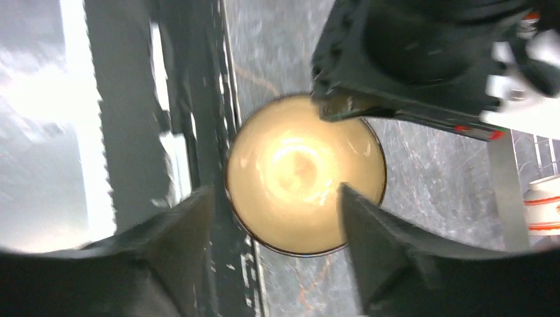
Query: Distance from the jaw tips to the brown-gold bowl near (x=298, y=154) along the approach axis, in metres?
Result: ~0.10 m
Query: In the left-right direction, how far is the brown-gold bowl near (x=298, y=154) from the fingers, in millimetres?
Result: 20 mm right
